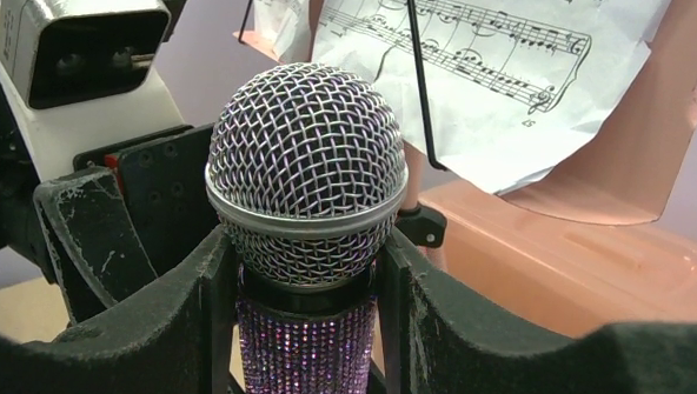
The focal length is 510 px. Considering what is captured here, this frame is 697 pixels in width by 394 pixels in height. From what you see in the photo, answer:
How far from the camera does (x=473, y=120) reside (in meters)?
0.194

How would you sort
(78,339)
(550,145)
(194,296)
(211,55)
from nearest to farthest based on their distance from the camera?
(78,339) → (194,296) → (550,145) → (211,55)

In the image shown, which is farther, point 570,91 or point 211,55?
point 211,55

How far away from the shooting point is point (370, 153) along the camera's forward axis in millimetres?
115

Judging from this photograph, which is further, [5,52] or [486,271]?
[486,271]

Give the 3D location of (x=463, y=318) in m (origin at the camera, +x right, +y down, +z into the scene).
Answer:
(0.018, 0.019, 0.082)

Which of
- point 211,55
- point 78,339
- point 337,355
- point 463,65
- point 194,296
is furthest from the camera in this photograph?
point 211,55

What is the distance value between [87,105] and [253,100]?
8.7 cm

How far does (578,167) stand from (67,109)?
0.170m

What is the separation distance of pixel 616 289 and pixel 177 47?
0.709 meters

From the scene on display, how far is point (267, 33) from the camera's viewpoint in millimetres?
434

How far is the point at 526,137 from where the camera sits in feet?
0.576

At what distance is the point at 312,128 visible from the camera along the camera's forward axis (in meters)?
0.111

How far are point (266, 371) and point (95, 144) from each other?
0.096m

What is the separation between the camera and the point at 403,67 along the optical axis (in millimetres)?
234

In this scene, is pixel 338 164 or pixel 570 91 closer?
pixel 338 164

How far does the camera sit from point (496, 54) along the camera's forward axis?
199 mm

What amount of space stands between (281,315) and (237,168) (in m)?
0.040

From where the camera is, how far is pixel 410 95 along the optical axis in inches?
8.74

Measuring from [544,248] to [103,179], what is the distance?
49.1 centimetres

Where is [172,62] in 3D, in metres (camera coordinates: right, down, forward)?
(-0.293, -0.223, 0.825)

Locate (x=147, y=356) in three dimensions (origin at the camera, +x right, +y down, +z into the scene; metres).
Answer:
(-0.027, 0.021, 0.067)

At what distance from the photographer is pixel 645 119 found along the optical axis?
0.159 metres
